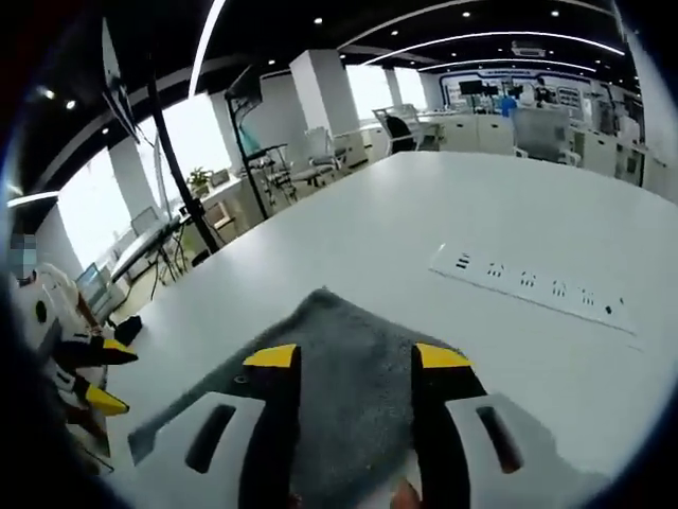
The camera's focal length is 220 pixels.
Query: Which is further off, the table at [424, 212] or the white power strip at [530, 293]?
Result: The table.
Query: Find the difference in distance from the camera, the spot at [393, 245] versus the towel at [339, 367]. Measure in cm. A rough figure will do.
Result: About 15 cm.
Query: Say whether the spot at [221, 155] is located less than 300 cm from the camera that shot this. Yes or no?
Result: No.
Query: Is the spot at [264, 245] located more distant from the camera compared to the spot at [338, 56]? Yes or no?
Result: No.
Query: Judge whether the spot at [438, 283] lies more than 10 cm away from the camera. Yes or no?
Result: Yes.
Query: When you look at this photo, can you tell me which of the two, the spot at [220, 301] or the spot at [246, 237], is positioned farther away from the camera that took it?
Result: The spot at [246, 237].
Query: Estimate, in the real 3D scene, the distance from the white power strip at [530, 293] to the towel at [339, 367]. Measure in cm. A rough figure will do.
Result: About 21 cm.
